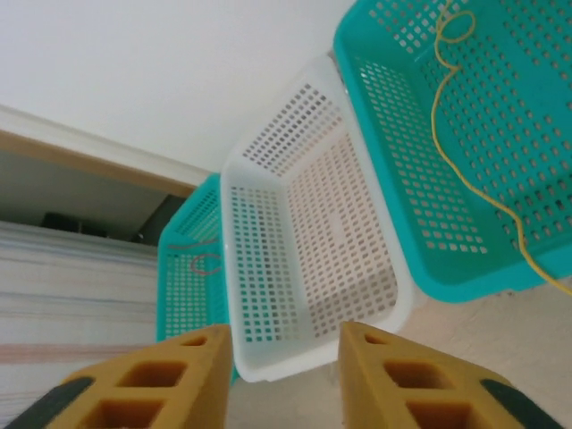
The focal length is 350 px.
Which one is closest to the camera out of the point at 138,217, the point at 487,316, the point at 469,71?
the point at 487,316

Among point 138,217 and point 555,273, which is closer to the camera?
point 555,273

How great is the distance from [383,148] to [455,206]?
0.090 m

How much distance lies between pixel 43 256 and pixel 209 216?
0.422 metres

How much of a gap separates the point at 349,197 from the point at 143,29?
1.242 feet

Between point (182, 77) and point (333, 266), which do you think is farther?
point (182, 77)

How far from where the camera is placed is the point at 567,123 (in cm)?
30.2

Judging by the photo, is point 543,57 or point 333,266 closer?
point 543,57

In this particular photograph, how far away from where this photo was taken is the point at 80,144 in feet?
2.244

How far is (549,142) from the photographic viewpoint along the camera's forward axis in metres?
0.309

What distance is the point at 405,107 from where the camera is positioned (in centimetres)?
39.7

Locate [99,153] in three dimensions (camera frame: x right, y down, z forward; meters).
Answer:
(-0.376, -0.120, 0.713)

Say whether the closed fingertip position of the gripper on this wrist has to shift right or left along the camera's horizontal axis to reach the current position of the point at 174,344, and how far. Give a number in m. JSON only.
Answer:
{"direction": "left", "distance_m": 0.025}

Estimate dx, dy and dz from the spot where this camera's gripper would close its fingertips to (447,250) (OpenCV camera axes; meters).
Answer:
(0.136, -0.002, 0.200)

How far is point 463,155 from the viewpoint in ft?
1.210

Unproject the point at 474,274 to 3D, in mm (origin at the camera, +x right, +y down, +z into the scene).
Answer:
(144, 47, 265)

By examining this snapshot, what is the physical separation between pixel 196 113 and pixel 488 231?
20.56 inches

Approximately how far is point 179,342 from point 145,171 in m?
0.764

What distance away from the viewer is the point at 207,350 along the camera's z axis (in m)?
0.076

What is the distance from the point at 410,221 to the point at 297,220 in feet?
0.920

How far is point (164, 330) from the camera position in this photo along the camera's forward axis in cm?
65.7

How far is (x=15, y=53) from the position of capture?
0.508 m

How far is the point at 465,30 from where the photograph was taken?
1.302ft

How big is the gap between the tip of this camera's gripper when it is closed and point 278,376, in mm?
313

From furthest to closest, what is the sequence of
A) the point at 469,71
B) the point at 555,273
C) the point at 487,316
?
the point at 469,71 > the point at 487,316 > the point at 555,273

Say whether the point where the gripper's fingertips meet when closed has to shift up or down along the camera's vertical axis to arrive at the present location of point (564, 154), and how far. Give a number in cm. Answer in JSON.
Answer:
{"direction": "up", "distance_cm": 8.4}

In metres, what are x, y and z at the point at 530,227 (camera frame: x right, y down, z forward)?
(0.217, 0.013, 0.307)
